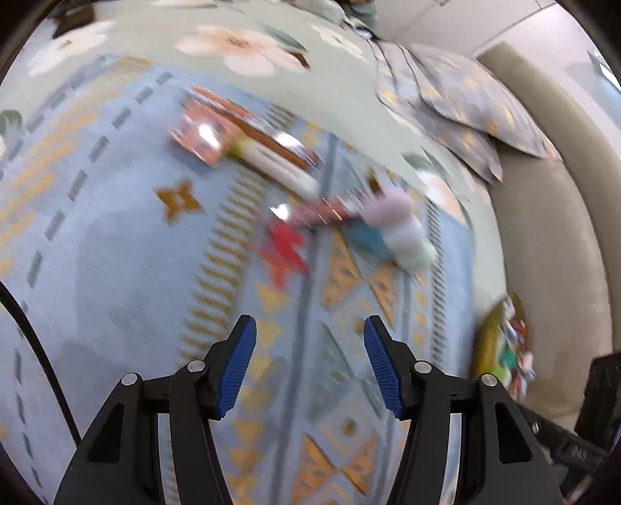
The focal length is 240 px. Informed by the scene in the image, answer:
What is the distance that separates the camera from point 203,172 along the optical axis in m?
0.179

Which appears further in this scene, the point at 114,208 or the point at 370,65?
the point at 370,65

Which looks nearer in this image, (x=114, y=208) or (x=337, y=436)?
(x=114, y=208)

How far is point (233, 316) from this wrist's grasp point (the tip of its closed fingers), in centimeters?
6.3

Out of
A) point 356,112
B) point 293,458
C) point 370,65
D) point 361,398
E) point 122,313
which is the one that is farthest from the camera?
point 370,65

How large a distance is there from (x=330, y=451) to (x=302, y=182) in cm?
24.8

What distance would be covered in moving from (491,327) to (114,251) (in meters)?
0.462

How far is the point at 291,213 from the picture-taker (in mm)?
200

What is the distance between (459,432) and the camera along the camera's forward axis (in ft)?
0.818

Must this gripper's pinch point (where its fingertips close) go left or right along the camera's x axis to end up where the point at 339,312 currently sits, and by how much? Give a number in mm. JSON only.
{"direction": "right", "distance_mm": 28}

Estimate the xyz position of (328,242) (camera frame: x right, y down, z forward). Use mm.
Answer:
(19, -17, 224)

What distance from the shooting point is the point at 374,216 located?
21.8 centimetres

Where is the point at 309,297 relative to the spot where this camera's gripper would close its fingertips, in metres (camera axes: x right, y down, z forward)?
(0.001, -0.004, 0.068)

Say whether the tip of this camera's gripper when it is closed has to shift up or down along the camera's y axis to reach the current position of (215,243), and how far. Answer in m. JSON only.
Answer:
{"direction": "up", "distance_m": 0.047}

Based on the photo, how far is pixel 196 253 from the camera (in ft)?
0.527

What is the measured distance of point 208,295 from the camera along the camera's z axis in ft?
0.516

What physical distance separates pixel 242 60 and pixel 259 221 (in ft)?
0.874

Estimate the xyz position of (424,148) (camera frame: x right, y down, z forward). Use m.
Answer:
(0.246, -0.239, 0.427)

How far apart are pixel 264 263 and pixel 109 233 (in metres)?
0.126

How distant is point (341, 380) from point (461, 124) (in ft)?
2.131

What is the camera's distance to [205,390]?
65 mm

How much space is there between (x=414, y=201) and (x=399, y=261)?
12.8 centimetres

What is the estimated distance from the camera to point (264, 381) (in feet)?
0.520

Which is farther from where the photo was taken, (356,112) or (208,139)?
(356,112)

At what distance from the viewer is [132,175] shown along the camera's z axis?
0.146 meters

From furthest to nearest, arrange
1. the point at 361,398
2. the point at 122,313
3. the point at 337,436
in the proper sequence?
the point at 361,398 > the point at 337,436 > the point at 122,313

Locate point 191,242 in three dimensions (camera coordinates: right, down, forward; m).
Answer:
(-0.086, -0.013, 0.161)
